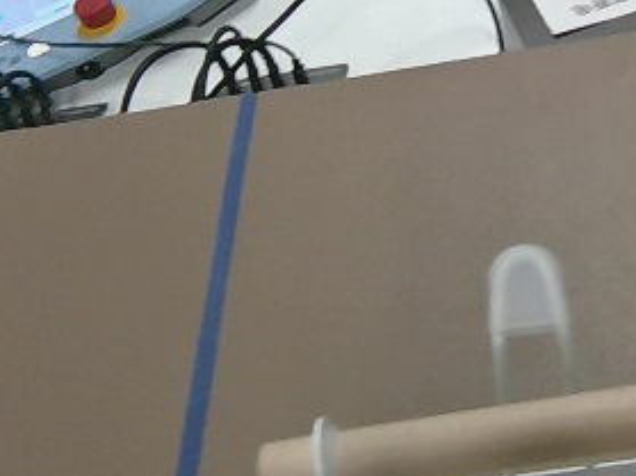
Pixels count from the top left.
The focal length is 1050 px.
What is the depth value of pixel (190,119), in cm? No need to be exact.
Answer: 59
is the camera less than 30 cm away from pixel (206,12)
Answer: nope
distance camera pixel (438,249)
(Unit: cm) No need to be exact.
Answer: 49
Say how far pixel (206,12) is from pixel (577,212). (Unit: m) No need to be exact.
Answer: 0.41
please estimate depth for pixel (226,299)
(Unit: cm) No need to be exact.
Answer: 50
